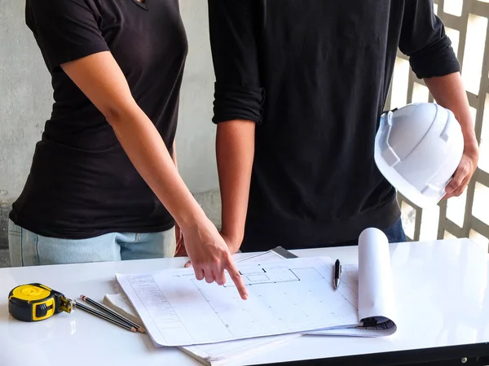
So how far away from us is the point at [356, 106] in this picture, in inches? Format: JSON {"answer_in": 91.5}
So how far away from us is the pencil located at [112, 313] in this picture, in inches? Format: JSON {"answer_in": 77.9}
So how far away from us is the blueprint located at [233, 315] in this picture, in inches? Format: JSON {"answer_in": 77.5}
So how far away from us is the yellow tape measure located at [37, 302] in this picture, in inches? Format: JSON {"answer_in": 76.5}
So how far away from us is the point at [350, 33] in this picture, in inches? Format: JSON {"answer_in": 89.2}
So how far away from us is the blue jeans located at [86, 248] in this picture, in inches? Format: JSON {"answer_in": 91.4}
